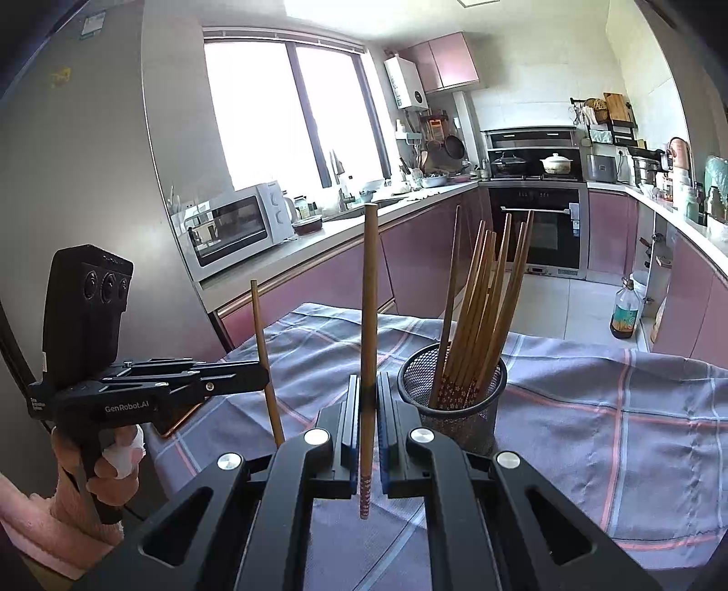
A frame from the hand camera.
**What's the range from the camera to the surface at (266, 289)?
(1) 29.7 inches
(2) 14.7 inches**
1

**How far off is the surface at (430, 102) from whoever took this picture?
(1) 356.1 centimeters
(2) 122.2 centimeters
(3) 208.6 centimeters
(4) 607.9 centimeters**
3

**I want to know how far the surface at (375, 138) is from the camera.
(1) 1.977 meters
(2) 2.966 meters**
1

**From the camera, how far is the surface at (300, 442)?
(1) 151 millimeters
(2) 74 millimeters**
2

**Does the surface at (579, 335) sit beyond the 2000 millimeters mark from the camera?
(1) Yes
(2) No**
2

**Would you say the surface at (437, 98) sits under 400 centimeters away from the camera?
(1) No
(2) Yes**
2

